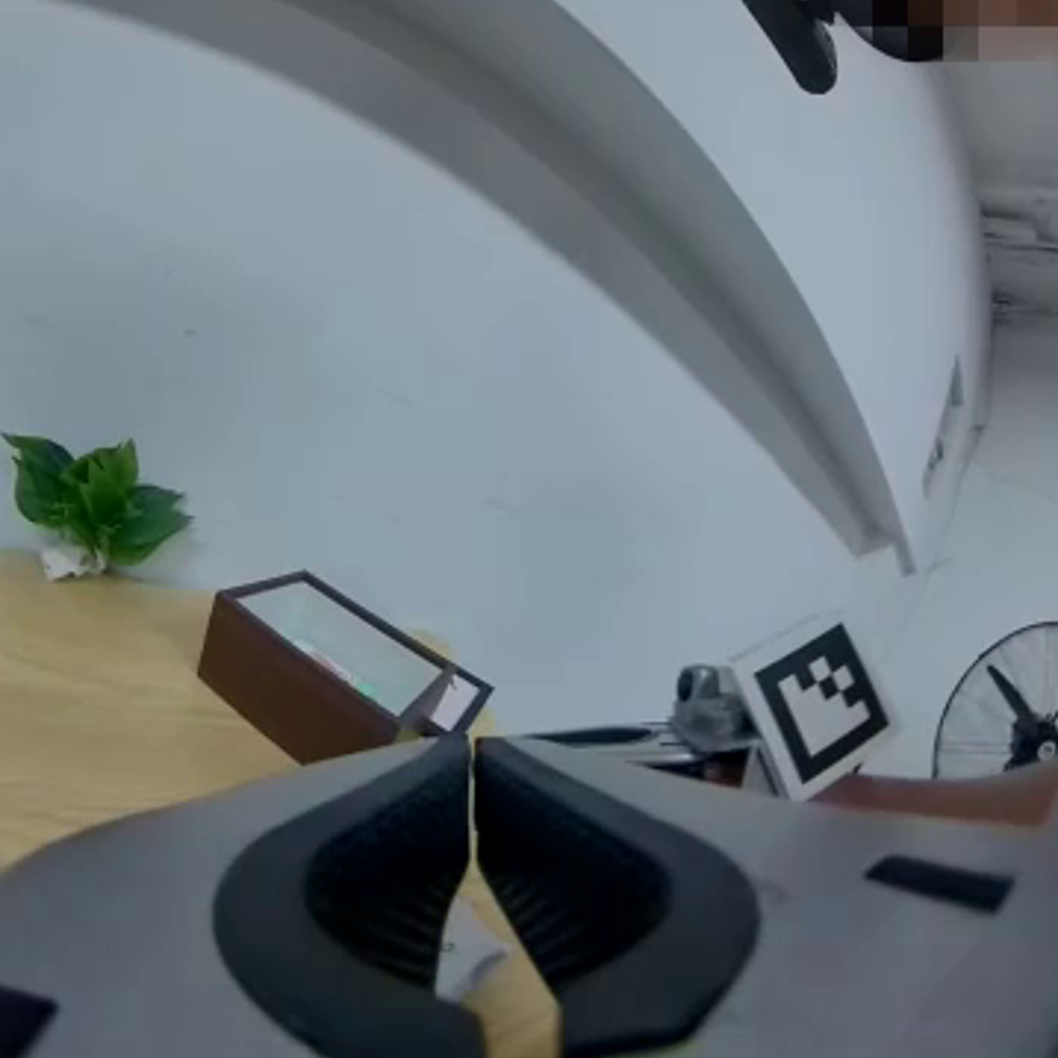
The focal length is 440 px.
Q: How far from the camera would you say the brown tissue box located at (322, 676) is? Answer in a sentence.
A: The z-distance from the camera to the brown tissue box located at (322, 676) is 0.330 m.
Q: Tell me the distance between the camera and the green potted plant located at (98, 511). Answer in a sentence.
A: The image puts the green potted plant located at (98, 511) at a depth of 0.377 m.
